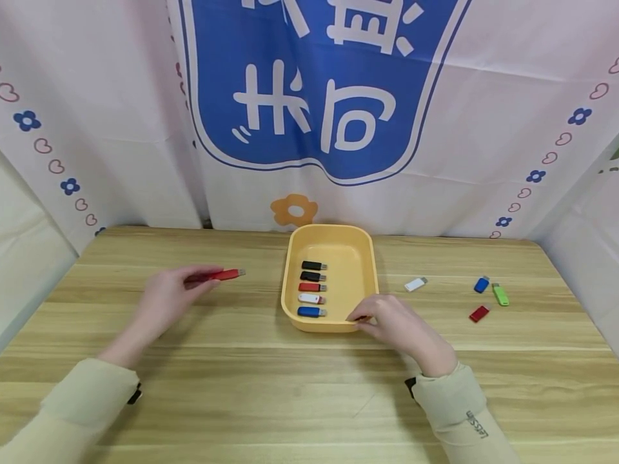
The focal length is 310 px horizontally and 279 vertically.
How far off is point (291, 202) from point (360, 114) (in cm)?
23.9

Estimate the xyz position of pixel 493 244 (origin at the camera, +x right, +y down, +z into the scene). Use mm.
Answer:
(444, 34, 705)

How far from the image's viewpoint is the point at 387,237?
2.370ft

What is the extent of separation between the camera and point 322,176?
2.002ft

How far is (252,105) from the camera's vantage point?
19.34 inches

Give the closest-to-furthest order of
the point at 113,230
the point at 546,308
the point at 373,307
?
the point at 373,307 → the point at 546,308 → the point at 113,230

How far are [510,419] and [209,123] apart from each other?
2.232 ft

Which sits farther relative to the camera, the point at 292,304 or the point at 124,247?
the point at 124,247

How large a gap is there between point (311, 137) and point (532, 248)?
600mm

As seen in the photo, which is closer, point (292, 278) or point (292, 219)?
point (292, 278)

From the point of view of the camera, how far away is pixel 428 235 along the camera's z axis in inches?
28.70

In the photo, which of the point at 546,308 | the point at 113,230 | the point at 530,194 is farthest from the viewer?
the point at 113,230

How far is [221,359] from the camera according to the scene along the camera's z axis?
0.50m

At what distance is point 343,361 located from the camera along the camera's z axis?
0.50m

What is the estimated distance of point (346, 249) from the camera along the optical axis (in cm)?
65.6

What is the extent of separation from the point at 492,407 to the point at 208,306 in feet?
1.63

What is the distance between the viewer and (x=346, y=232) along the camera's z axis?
656mm

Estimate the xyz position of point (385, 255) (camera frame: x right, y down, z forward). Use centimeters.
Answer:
(16.7, 5.8, 67.4)

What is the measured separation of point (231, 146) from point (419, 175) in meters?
0.36

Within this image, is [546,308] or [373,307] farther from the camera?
[546,308]

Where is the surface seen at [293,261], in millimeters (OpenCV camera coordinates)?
(-32, 67, 642)

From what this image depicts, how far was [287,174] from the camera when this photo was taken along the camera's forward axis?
60.7 centimetres

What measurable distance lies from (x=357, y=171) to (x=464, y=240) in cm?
34.3
